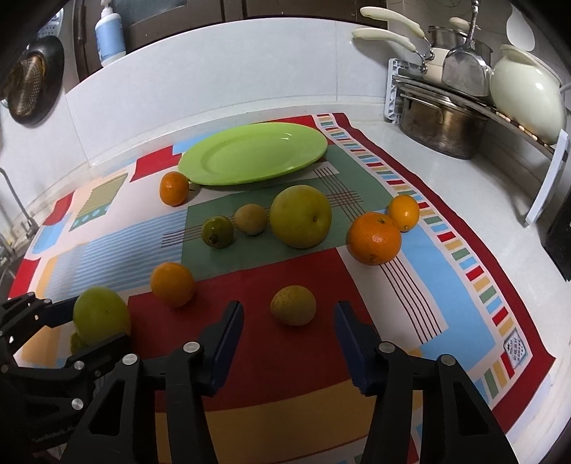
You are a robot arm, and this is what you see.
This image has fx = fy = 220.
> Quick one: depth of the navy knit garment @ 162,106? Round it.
no navy knit garment in view
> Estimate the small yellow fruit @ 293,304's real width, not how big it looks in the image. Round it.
around 3 centimeters
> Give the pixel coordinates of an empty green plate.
249,153
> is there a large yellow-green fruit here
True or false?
true
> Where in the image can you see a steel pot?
440,123
